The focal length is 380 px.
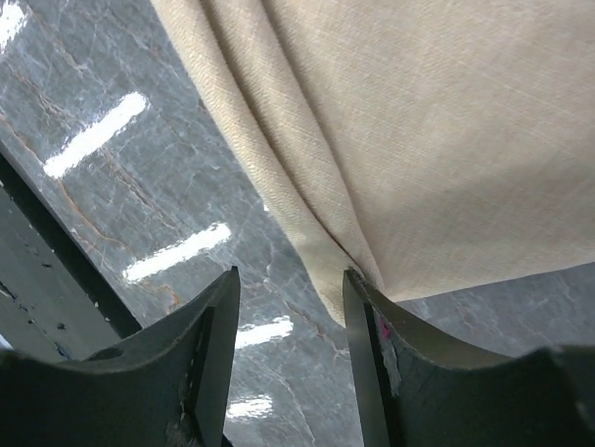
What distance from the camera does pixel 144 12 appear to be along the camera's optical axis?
0.147 m

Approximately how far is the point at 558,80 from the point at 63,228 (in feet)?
0.802

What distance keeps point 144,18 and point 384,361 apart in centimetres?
15.0

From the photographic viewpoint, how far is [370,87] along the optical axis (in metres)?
0.131

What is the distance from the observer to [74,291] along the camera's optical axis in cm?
24.1

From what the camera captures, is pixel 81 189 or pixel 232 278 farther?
pixel 81 189

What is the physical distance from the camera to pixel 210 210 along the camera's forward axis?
17.9 cm

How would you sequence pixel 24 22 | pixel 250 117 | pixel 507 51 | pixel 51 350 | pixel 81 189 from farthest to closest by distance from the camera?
1. pixel 51 350
2. pixel 81 189
3. pixel 24 22
4. pixel 250 117
5. pixel 507 51

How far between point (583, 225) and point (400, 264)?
6.4cm

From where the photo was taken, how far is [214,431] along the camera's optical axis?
0.337 feet

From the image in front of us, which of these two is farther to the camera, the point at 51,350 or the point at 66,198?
the point at 51,350

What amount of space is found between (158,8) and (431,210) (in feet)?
0.395

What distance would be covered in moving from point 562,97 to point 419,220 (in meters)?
0.059

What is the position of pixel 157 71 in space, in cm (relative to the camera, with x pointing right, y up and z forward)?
(-5.8, 6.2, 15.6)

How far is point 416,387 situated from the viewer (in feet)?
0.201

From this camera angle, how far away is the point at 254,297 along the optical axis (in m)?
0.195

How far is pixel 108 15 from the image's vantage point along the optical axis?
15.2 centimetres

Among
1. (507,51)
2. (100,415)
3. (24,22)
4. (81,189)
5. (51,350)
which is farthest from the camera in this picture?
(51,350)

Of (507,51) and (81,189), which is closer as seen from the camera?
(507,51)

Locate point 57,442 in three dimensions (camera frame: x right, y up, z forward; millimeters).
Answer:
(-27, -24, 41)

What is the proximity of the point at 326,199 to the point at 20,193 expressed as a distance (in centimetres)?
18.6

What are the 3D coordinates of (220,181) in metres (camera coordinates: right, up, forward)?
(-0.034, 0.018, 0.170)

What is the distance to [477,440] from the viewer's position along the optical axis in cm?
4.8
